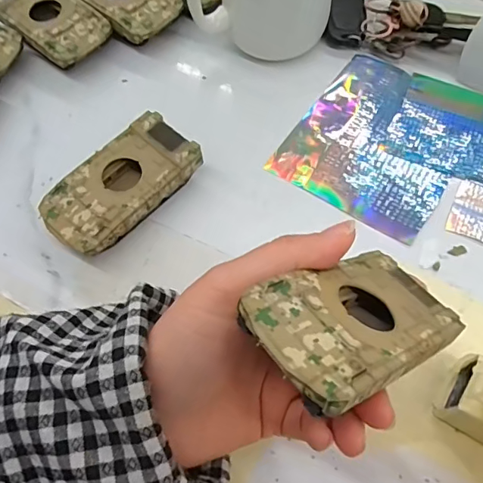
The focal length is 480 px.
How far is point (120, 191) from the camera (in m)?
0.286
